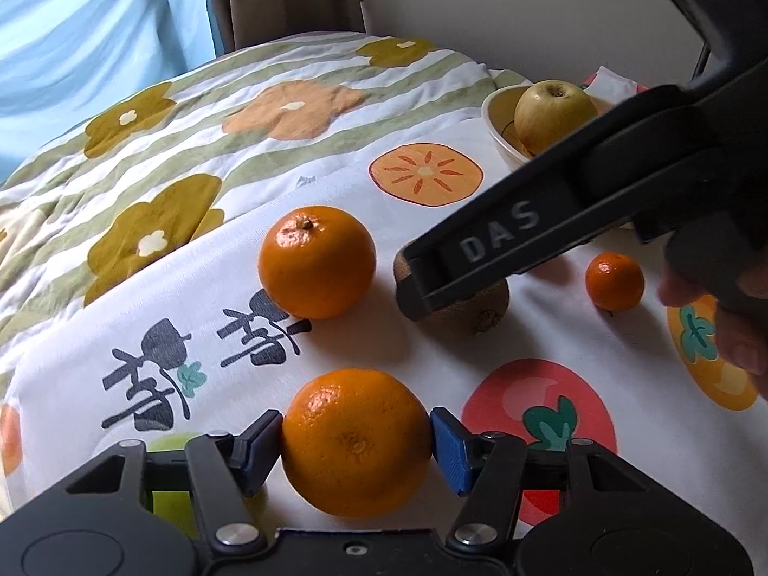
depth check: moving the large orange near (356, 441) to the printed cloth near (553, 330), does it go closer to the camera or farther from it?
farther
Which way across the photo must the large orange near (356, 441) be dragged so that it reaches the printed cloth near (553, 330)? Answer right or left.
right
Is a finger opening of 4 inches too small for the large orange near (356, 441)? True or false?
false
